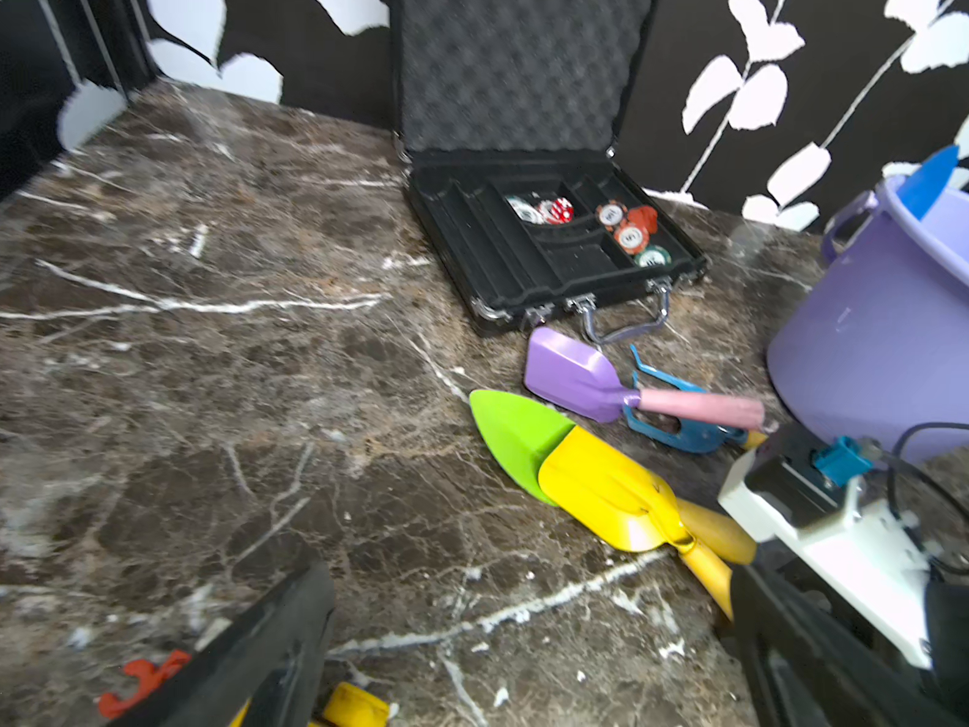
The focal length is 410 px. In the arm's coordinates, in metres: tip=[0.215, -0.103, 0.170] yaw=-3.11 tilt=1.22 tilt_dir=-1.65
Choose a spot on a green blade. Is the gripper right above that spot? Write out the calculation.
Green blade: at (525, 429)
Going straight down, the gripper lands at: (444, 671)
Offset right in the picture ≈ 0.036 m
Offset up in the picture ≈ 0.125 m
Picture right, in the arm's axes = (cos(yaw), sin(yaw)) = (cos(-3.11), sin(-3.11)) = (-1.000, -0.032)
Picture up, in the arm's axes = (-sin(yaw), cos(yaw)) = (0.032, -1.000)
Move = offset right · picture right + offset up · picture up = 0.036 · (-1.000, -0.032) + 0.125 · (0.032, -1.000) = (-0.032, -0.126) m
Goal = tip + move = (0.215, -0.103) + (-0.032, -0.126) = (0.183, -0.229) m
Distance to move = √((-0.032)² + (-0.126)²) = 0.130 m
Lined up (within 0.02 m)? 0.130 ≥ 0.02, so no
